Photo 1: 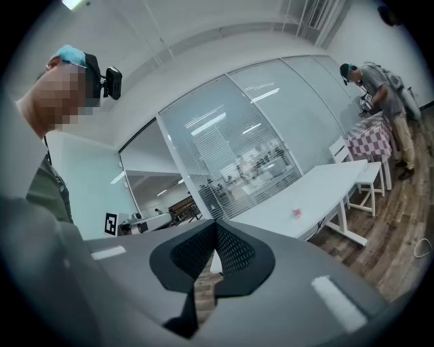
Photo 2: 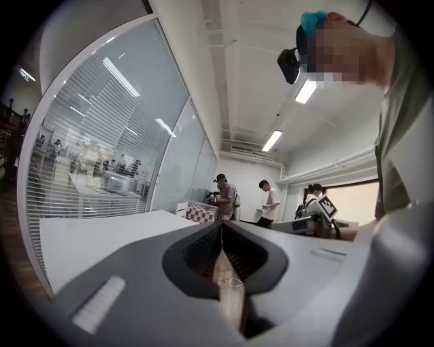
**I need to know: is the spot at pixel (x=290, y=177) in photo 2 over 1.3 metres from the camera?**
Yes.

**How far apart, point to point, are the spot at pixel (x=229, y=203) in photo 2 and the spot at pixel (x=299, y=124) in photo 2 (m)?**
2.774 metres.

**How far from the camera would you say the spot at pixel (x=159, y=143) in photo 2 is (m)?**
1.003 metres.

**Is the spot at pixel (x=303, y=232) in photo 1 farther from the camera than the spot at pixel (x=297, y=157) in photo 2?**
No.

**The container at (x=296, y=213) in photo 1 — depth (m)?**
0.435 metres.

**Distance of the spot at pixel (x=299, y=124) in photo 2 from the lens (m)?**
2.205 metres.

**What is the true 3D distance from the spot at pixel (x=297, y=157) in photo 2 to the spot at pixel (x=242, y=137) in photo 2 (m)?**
2.226 metres.

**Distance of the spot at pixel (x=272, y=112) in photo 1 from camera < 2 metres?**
Yes.

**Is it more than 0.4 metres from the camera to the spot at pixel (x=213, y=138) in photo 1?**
Yes.

